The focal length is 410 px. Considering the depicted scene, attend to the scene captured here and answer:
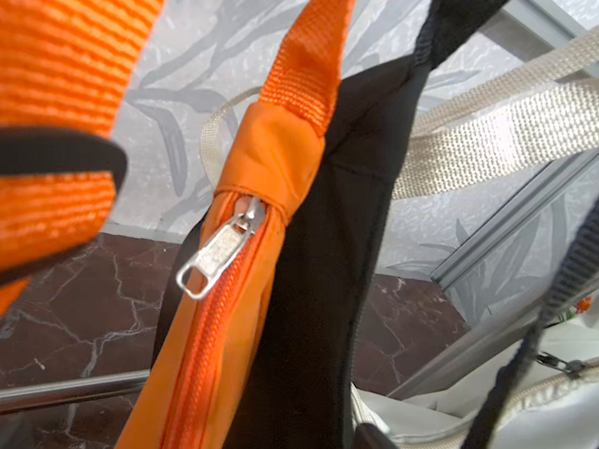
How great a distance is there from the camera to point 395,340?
0.641 metres

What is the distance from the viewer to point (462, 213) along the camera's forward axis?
82.2 centimetres

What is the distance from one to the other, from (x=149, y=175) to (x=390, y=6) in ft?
1.039

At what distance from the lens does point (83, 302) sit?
358 mm

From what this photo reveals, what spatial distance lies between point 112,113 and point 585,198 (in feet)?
2.877

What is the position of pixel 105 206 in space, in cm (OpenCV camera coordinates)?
(-3.1, -0.3, 5.9)

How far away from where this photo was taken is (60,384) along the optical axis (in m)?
0.286

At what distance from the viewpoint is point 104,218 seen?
0.196ft

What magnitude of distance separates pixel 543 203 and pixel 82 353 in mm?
785

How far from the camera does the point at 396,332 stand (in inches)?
25.89

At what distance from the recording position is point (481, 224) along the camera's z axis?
0.875m

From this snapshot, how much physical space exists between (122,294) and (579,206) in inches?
29.25

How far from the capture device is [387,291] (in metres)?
0.730

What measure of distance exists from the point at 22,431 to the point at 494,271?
0.893 metres

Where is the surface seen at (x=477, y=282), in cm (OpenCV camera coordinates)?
(32.0, 10.3, 89.7)

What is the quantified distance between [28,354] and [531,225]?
826 mm

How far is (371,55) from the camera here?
501mm

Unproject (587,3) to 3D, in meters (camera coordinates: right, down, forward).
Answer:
(0.331, -0.252, 0.597)
